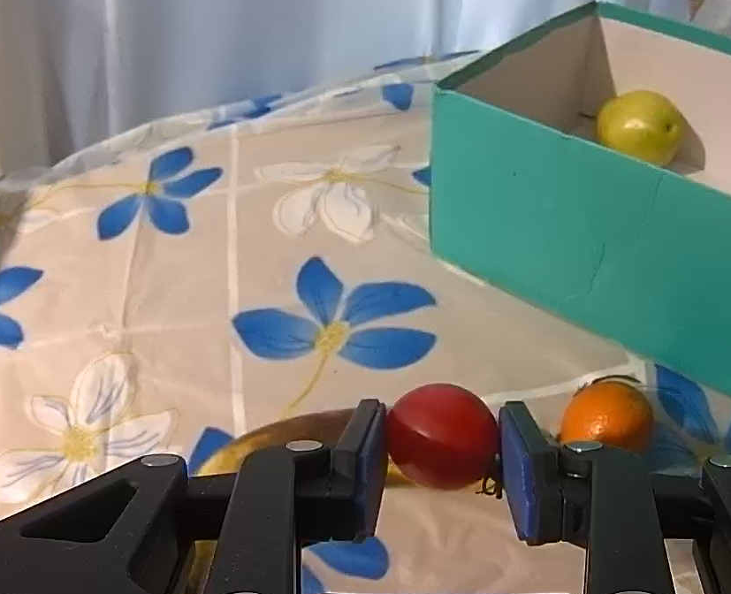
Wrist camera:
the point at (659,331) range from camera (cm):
31
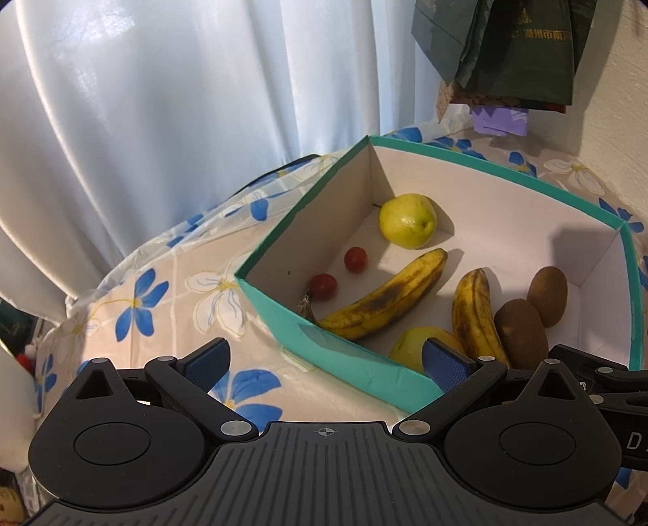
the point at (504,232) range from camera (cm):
29
